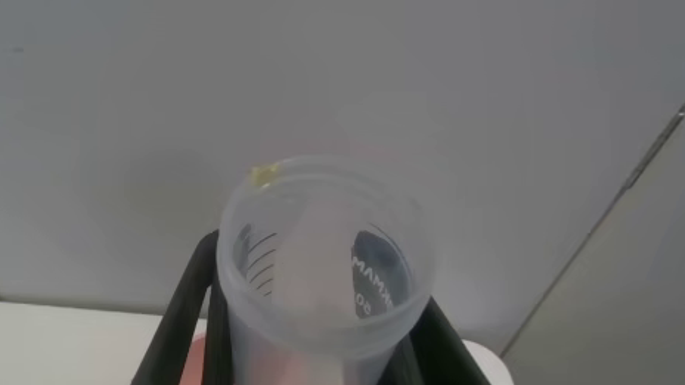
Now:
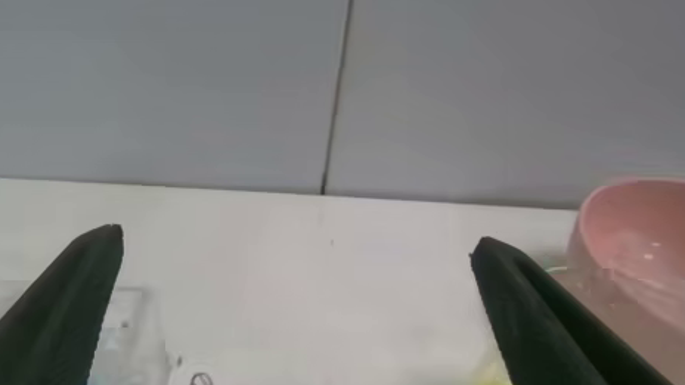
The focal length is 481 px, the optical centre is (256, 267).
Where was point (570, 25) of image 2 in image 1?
[166, 134]
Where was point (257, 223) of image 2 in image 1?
out of view
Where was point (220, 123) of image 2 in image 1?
out of view
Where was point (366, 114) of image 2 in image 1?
out of view
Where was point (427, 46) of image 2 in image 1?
[15, 152]
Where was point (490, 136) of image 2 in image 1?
[145, 244]
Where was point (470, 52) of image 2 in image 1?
[68, 159]
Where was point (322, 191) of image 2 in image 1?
out of view
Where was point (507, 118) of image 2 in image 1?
[152, 226]
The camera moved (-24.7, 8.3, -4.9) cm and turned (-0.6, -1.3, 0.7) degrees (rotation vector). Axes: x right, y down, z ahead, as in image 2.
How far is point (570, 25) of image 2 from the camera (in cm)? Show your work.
Match in image 1: (166, 134)
Lens distortion: small
With the camera's turn undone = (166, 134) rotated by (0.6, 1.3, -0.7) degrees = (175, 130)
Shift in x = 175 − 570 = -395 px
Pixels from centre = 175 − 256 = -81 px
Depth = (focal length × move right − pixels from centre × move ahead) / shift = (481 × (-24.7) − (-81) × (-4.9)) / (-395) = (-11880.7 − 396.9) / (-395) = -12277.6 / (-395) = 31.1 cm
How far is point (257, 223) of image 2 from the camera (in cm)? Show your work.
Match in image 1: out of view, so can't triangulate
Depth ≈ 39.1 cm
